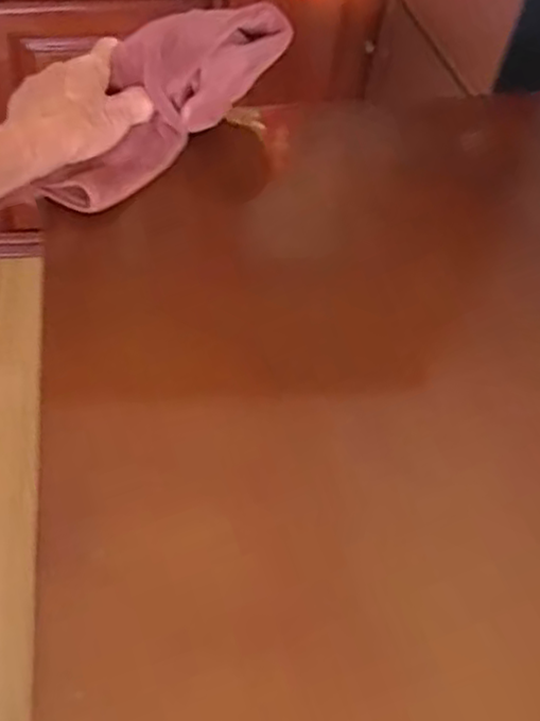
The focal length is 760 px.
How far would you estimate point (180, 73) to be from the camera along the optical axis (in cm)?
48.3

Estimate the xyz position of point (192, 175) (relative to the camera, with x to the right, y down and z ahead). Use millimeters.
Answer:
(-54, -128, 501)

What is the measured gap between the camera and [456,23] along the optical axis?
43.63 inches

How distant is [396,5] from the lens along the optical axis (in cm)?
110.7

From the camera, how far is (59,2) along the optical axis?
1.04m

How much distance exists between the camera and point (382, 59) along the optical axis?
117.6 cm

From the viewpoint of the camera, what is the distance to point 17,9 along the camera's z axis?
3.439 ft

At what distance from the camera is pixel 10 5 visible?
1034 millimetres

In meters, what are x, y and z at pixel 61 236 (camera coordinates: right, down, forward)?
(-0.136, -0.082, 0.469)

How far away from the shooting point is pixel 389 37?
114.7 centimetres

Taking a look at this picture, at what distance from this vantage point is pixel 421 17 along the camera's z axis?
3.638 feet

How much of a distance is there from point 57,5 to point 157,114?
705 mm

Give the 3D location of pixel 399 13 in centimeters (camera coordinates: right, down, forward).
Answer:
(19.0, -52.5, 111.0)
